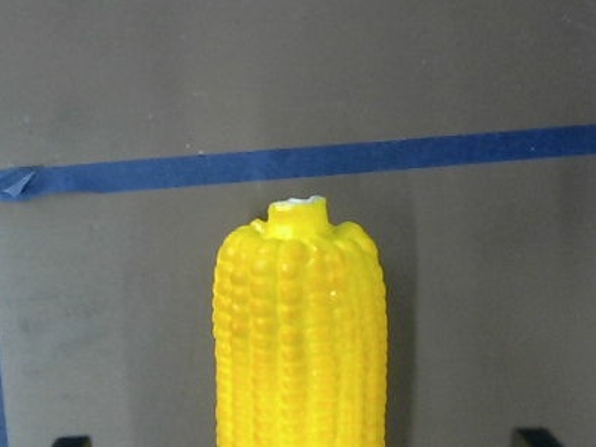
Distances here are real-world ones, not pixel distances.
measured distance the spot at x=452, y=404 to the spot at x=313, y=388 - 0.073 m
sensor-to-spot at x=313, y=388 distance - 0.190 m
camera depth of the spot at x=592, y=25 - 0.227 m
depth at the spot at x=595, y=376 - 0.246 m
